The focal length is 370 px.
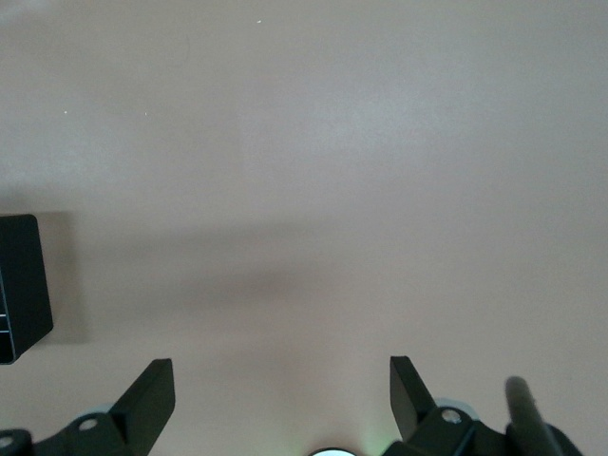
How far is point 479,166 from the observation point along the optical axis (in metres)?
0.621

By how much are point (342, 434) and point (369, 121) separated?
0.592 metres

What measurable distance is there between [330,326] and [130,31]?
23.91 inches

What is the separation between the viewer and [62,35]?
0.601m

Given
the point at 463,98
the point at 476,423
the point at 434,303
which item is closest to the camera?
the point at 476,423

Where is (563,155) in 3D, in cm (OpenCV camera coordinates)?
(43.4, -12.5, 61.4)

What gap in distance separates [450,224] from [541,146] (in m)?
0.196

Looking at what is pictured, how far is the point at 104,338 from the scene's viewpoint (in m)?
0.692

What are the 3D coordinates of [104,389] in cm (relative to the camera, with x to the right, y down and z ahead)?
(-39.3, 31.2, 71.1)

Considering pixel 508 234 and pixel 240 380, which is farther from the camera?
pixel 240 380

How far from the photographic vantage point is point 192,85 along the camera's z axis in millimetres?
610

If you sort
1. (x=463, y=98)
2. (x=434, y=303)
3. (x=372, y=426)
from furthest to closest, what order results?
(x=372, y=426) > (x=434, y=303) > (x=463, y=98)

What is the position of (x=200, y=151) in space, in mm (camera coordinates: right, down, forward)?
(-180, -133, 628)

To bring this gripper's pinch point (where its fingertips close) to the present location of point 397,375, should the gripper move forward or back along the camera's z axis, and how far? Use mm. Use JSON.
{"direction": "back", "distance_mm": 19}

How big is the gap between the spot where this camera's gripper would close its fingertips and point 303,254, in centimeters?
49.1

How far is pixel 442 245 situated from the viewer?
0.646 m

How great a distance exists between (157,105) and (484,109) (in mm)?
546

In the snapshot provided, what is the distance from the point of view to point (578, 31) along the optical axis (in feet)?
1.905

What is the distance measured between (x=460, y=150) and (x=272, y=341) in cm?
47.5

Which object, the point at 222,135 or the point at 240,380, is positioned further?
the point at 240,380

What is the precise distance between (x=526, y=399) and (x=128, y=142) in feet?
2.160

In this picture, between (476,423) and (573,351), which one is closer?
(476,423)

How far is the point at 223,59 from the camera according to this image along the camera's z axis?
1.972ft

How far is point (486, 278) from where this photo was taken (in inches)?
25.72

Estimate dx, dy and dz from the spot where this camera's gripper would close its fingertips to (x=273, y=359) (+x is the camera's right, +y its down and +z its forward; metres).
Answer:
(-0.052, 0.185, 0.527)

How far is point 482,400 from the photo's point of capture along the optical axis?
694 millimetres

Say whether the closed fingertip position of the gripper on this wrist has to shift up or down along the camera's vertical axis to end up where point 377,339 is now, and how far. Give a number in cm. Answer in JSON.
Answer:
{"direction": "down", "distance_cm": 14.4}
